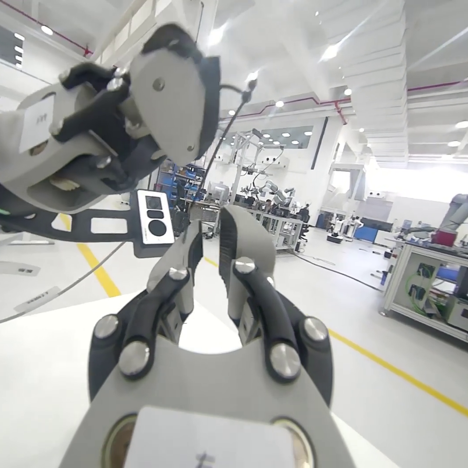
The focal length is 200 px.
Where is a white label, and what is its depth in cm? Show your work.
Position in the image: (167, 438)
Opposite edges: (132, 437), (291, 437)
Size in the image = 291 − 132 = 159 px
Actual size ≈ 3.6 cm
Depth = focal length × actual size / size in the image = 200 × 3.6 / 159 = 4.5 cm
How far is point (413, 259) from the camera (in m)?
2.34
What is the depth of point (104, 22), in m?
5.21
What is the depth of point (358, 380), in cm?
135.9
